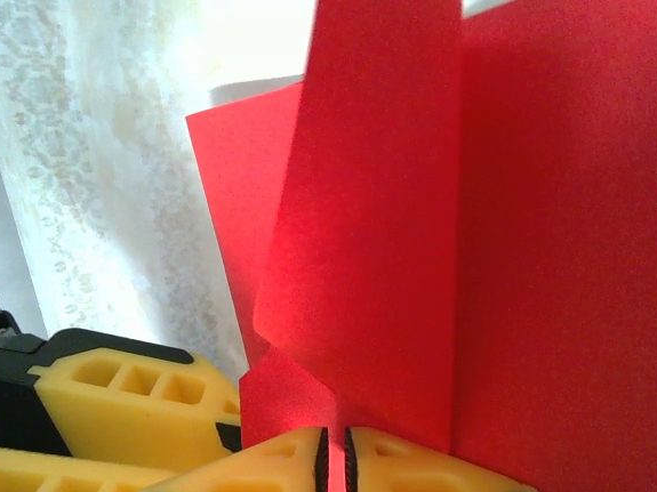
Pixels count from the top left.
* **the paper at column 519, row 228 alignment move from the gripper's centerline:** right by 0.9 in; up by 2.1 in
